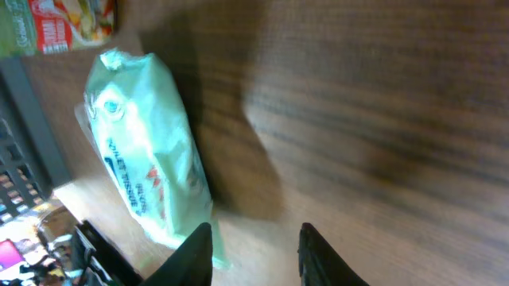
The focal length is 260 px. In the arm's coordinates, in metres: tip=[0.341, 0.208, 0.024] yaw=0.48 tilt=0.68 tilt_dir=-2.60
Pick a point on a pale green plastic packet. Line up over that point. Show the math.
Pale green plastic packet: at (144, 140)
Spot straight below the gripper: (295, 196)
Error right in the image ≈ -0.066 m
Error up in the image ≈ 0.019 m
Image right, in the arm's axes = (cos(yaw), sin(yaw)) = (cos(0.48), sin(0.48)) = (0.887, 0.462)
Image up, in the arm's axes = (-sin(yaw), cos(yaw)) = (-0.462, 0.887)
Move = error right × image right + error up × image up = -0.066 × (0.887, 0.462) + 0.019 × (-0.462, 0.887) = (-0.067, -0.014) m
Goal = tip + move = (0.341, 0.208) + (-0.067, -0.014) = (0.274, 0.194) m
Distance to move = √((-0.067)² + (-0.014)²) = 0.068 m
Already lined up (within 0.02 m)? 0.068 ≥ 0.02, so no
